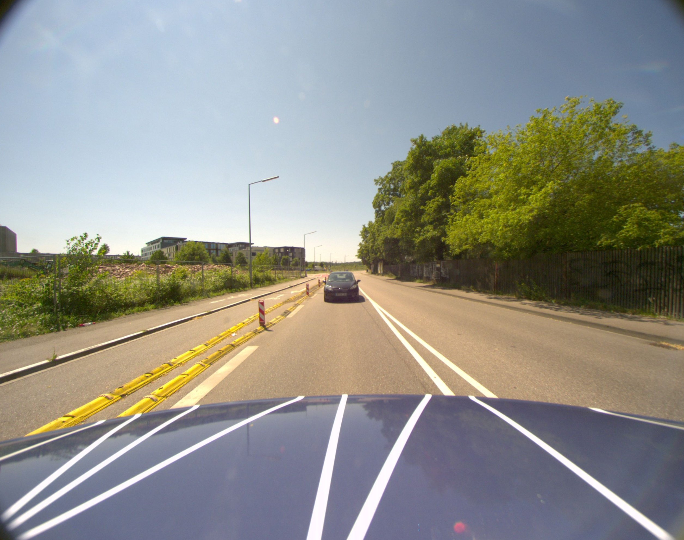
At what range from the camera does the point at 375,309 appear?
10.1 m

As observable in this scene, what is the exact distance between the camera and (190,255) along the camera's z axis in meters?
59.5

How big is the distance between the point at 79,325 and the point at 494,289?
17603 mm

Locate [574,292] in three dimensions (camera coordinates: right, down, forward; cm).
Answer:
(910, 88, 949)

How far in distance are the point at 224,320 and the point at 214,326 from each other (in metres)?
0.75

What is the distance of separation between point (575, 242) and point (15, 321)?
18.6 metres

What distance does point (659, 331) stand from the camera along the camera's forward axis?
19.7 ft

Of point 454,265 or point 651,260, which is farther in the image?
point 454,265

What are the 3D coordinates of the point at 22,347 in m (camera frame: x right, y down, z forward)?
(-6.98, 1.71, 5.52)

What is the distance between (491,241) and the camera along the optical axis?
34.6 ft

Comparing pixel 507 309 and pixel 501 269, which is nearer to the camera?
pixel 507 309

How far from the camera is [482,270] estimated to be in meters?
15.1

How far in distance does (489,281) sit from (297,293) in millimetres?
12577

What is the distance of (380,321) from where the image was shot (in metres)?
7.87

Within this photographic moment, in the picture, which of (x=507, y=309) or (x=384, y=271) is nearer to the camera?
(x=507, y=309)

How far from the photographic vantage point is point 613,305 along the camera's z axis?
26.8 ft

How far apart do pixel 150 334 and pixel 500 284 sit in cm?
1550

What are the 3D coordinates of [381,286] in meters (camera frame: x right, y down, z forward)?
(3.63, 1.53, 22.22)

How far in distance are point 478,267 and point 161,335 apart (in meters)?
16.3

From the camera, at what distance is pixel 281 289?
21.4 meters

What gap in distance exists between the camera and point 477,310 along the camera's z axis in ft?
33.0

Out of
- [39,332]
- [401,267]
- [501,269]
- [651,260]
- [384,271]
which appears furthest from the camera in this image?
[384,271]

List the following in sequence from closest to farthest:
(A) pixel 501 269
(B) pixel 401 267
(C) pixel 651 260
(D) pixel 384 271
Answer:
(C) pixel 651 260 < (A) pixel 501 269 < (B) pixel 401 267 < (D) pixel 384 271
